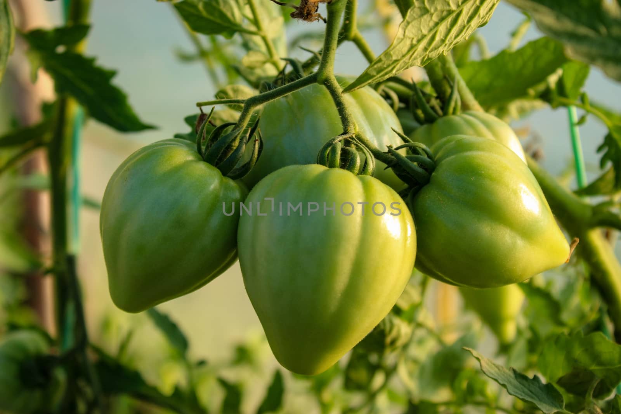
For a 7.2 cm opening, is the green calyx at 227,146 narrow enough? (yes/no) Yes
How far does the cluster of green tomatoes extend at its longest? Along its longest axis, the cluster of green tomatoes measures 18.9 cm.
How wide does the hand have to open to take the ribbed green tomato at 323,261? The breadth of the ribbed green tomato at 323,261 is about 8.3 cm.
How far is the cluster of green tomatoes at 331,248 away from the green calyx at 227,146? The cluster of green tomatoes at 331,248 and the green calyx at 227,146 sit about 7.7 cm from each other.
